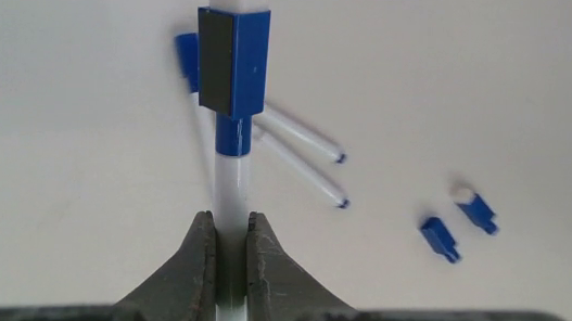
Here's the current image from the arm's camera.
* **depth of the thin white plastic marker pen seen at (x=234, y=16):** 9.4cm
